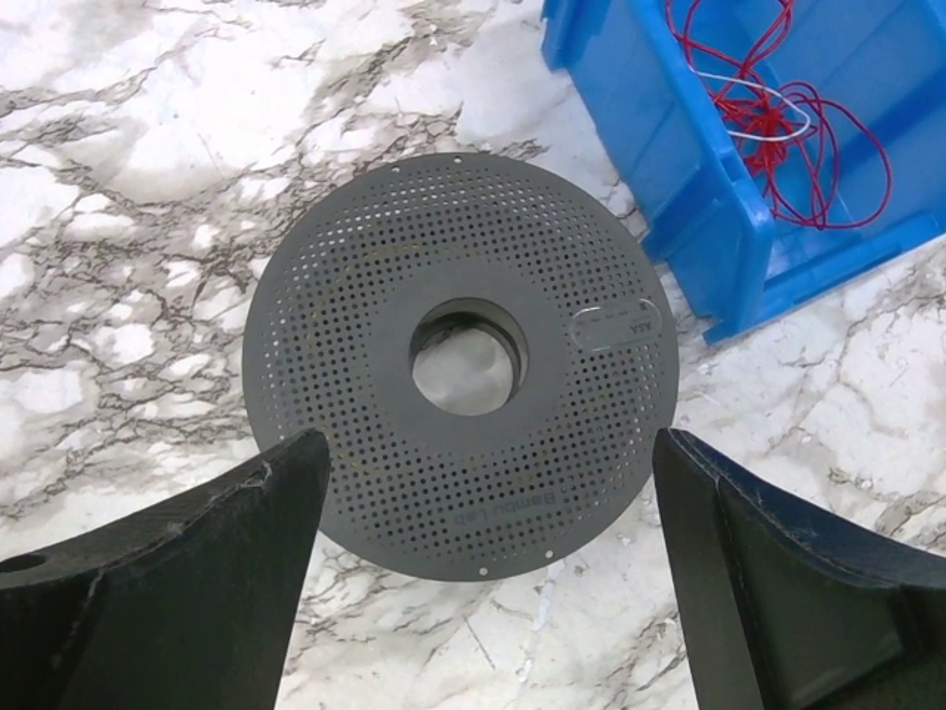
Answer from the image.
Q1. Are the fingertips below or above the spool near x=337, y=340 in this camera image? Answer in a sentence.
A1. The fingertips appear below the spool near x=337, y=340 in the camera image.

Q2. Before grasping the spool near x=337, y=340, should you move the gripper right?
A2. no

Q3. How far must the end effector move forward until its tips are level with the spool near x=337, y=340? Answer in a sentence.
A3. The fingertips would come level with the spool near x=337, y=340 after a forward move of 11.2 centimetres.

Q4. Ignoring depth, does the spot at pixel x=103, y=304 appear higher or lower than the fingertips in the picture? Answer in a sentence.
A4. The spot at pixel x=103, y=304 is higher in the picture.

